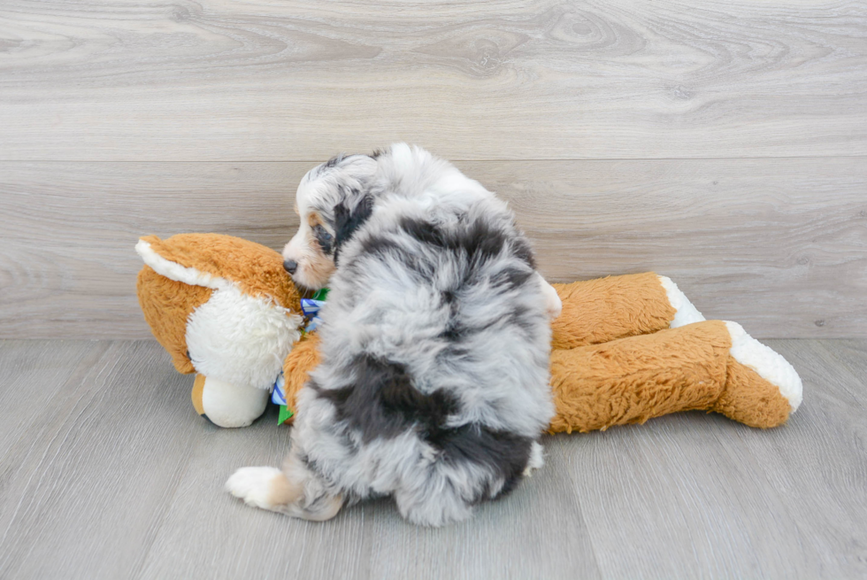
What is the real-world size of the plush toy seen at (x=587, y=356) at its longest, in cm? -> I'd say 58.6 centimetres.
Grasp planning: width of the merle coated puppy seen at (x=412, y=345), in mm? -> 168 millimetres or so.
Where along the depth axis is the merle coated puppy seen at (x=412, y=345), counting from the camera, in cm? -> 55.9 centimetres from the camera.
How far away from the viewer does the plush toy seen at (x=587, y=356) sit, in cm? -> 69.5 centimetres, roughly.
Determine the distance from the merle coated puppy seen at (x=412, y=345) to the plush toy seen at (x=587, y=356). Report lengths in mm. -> Roughly 206 millimetres.
